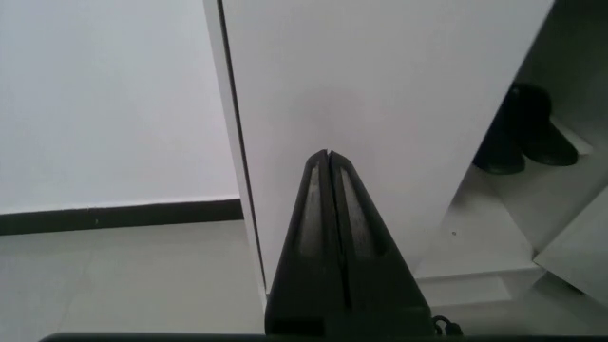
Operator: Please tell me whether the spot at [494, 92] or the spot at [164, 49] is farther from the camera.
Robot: the spot at [164, 49]
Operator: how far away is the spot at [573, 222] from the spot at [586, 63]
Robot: 24.7 cm
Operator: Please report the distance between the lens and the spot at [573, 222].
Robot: 48.8 cm
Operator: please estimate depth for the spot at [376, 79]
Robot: 24.9 cm
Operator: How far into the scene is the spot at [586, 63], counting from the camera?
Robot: 46.6 cm
